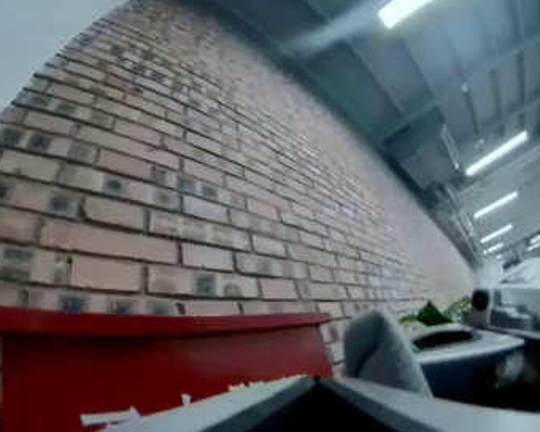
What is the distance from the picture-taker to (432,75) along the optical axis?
2129 mm

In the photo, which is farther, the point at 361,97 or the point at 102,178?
the point at 361,97

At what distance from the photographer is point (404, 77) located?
2.229 metres

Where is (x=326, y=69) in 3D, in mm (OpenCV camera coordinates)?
(512, -1474, 2207)

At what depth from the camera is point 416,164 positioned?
113.89 inches

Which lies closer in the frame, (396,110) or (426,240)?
(426,240)

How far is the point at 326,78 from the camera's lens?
2.285 meters

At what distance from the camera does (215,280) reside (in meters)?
0.470

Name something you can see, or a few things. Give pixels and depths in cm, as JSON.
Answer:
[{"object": "box", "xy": [145, 374], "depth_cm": 15.2}, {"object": "cloth", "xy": [385, 353], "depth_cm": 10.3}]

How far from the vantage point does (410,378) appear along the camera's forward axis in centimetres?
8.3

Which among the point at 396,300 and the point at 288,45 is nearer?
the point at 396,300

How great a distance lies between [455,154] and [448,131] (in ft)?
1.385

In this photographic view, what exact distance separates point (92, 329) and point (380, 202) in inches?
69.34

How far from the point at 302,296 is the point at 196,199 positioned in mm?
362

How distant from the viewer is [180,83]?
78.3 centimetres

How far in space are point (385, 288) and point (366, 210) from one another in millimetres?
508

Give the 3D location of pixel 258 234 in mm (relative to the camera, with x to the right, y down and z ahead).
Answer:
(-31, 47, 627)

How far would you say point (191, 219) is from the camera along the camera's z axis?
0.518 m
